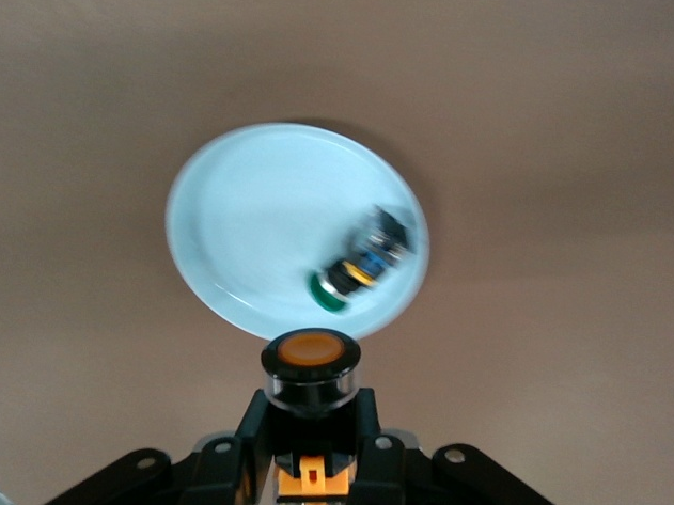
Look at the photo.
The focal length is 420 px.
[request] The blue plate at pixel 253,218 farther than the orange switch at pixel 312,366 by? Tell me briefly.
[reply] About 168 mm.
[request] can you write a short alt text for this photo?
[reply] a robot gripper holds a push button near a plate with a similar part lying on it.
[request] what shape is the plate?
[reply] the plate is round.
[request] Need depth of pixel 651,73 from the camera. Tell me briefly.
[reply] Somewhere near 240 mm.
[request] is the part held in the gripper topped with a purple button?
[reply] no, its button is orange.
